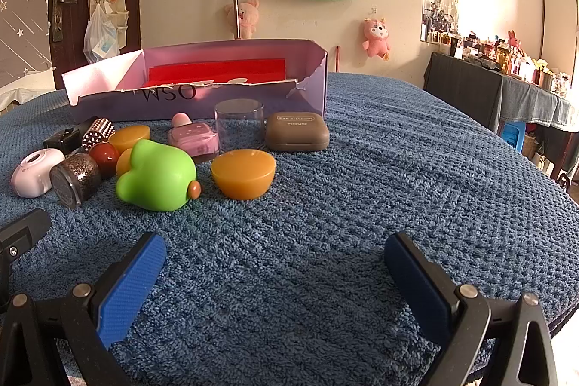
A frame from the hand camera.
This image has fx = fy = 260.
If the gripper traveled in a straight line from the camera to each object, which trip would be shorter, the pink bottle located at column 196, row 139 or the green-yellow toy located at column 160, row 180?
the green-yellow toy
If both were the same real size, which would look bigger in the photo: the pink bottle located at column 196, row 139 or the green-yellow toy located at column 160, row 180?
the green-yellow toy
